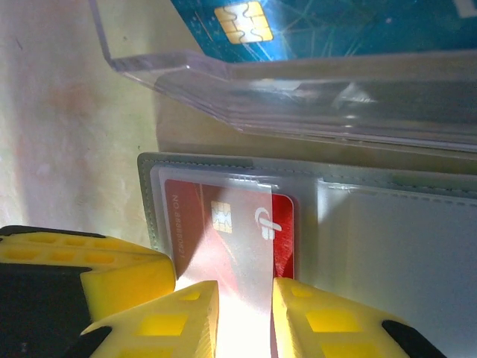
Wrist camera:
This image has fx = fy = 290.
Is there more horizontal room between the blue chip card at column 313, row 22 and the left edge of the photo than between it and the right edge?
Yes.
Pulled directly away from the camera, would the red credit card at column 224, row 224 lead the way ahead of the blue chip card at column 313, row 22?
Yes.
If you extend the line from the blue chip card at column 313, row 22 through the red credit card at column 224, row 224 beyond the red credit card at column 224, row 224, does it keep heading right or left horizontally?
Left.
